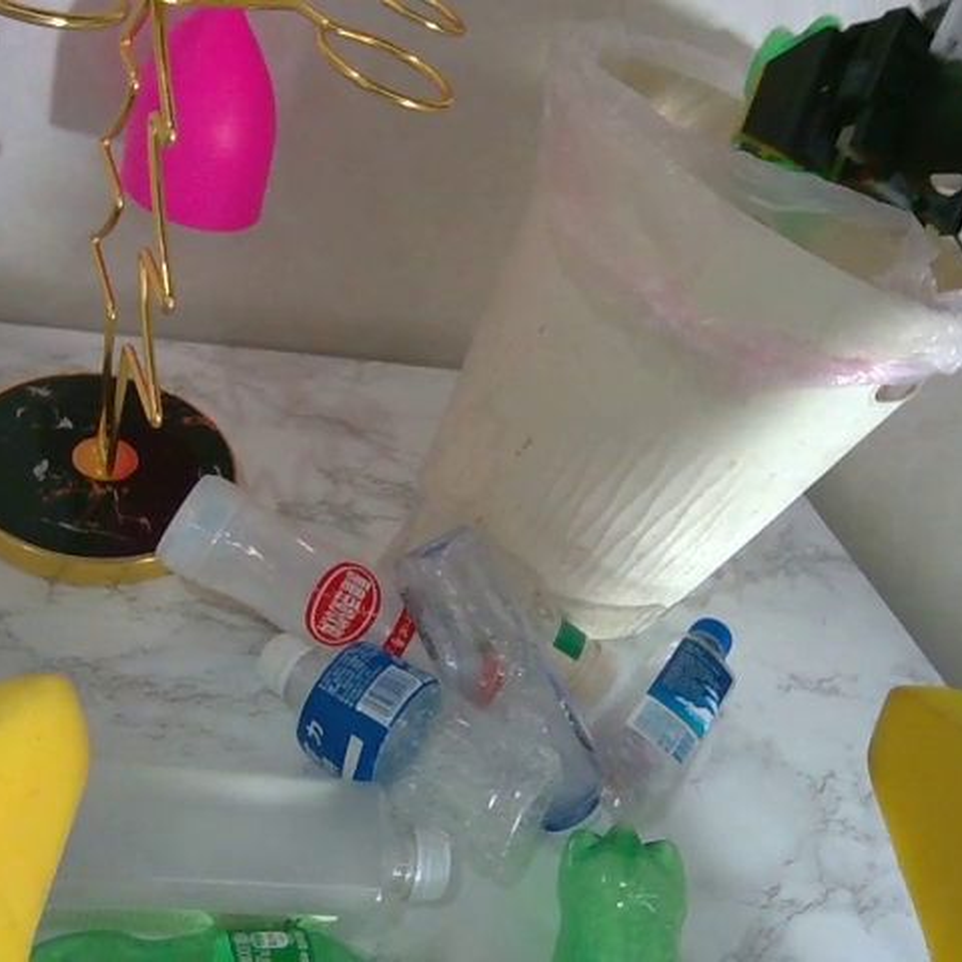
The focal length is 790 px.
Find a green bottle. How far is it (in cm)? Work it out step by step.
Position in the image: (622, 886)
Edge pixels: (560, 893), (686, 893)
Size in the image = 686 − 560 = 126 px
Real size ≈ 6.0 cm
Distance = focal length × real size ÷ size in the image = 790 × 6.0 ÷ 126 = 37.6 cm
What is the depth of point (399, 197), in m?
0.593
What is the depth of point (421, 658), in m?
0.431
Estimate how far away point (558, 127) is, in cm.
38.0
